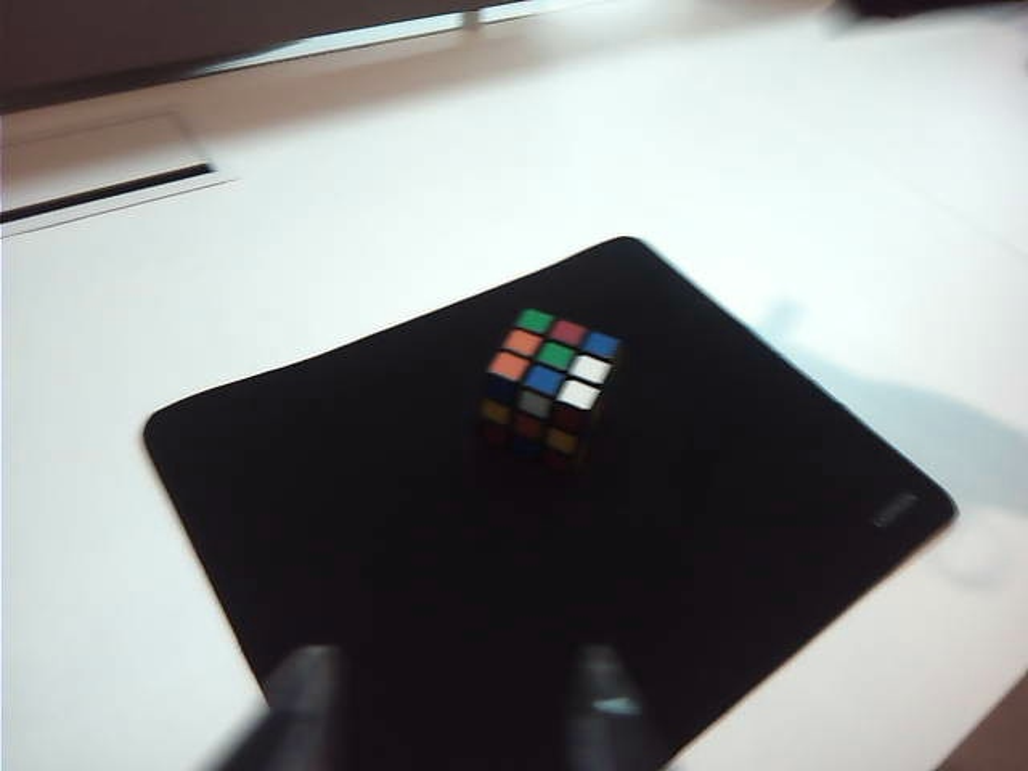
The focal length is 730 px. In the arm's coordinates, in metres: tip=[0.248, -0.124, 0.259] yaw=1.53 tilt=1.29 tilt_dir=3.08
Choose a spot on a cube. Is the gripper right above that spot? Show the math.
Cube: at (550, 381)
Where the gripper would land: below the image
Gap right in the image ≈ 0.029 m
Gap up in the image ≈ 0.220 m
Image right, in the arm's axes = (cos(yaw), sin(yaw)) = (cos(1.53), sin(1.53)) = (0.041, 0.999)
Image up, in the arm's axes = (-sin(yaw), cos(yaw)) = (-0.999, 0.041)
Move = gap right × image right + gap up × image up = 0.029 × (0.041, 0.999) + 0.220 × (-0.999, 0.041) = (-0.219, 0.038) m
Target = tip + move = (0.248, -0.124) + (-0.219, 0.038) = (0.029, -0.086) m
Distance to move = √((-0.219)² + 0.038²) = 0.222 m
Lined up (within 0.02 m)? 0.222 ≥ 0.02, so no
